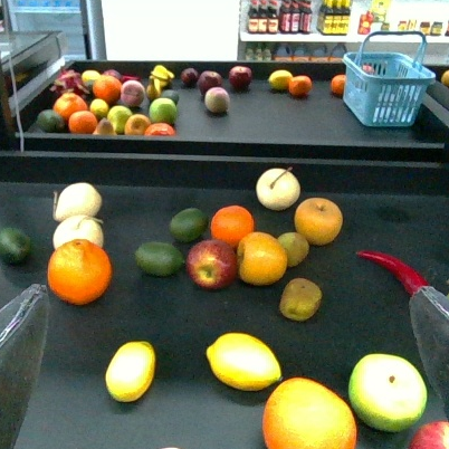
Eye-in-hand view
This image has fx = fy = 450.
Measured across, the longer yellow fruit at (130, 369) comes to 6.1 cm.
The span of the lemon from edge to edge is 7.5 cm.
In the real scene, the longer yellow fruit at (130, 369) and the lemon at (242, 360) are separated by 13.9 cm, point to point.
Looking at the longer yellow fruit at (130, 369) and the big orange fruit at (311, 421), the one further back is the longer yellow fruit.
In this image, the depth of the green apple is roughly 49.3 cm.
